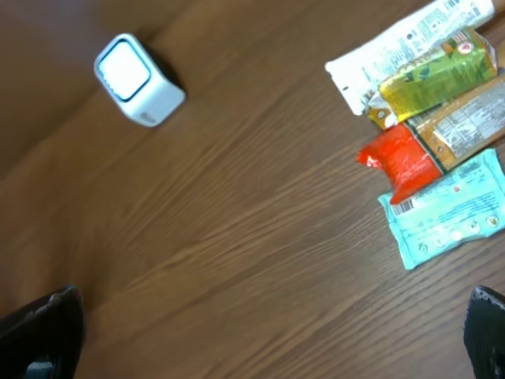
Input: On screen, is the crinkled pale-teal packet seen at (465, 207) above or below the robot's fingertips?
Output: above
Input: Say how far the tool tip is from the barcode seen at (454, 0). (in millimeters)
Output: approximately 432 millimeters
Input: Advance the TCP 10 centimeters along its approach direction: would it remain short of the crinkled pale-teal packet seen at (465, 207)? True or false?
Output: true
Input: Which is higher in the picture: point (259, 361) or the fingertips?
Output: the fingertips
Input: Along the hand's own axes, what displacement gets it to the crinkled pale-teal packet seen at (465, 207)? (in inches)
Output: 7.7 inches right / 5.4 inches down / 10.8 inches forward
